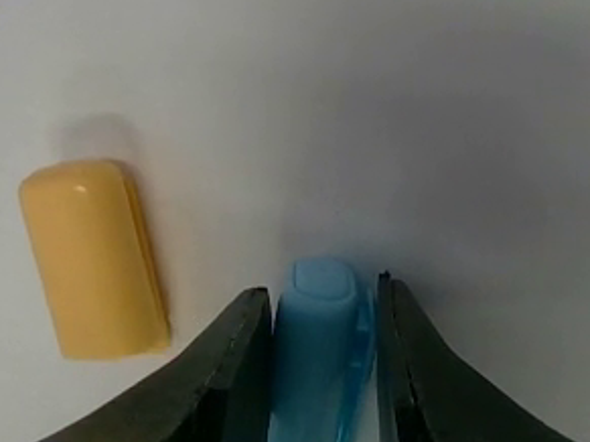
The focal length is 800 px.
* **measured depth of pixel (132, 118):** 17.0cm
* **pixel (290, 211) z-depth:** 15.8cm
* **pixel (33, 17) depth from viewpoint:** 17.5cm
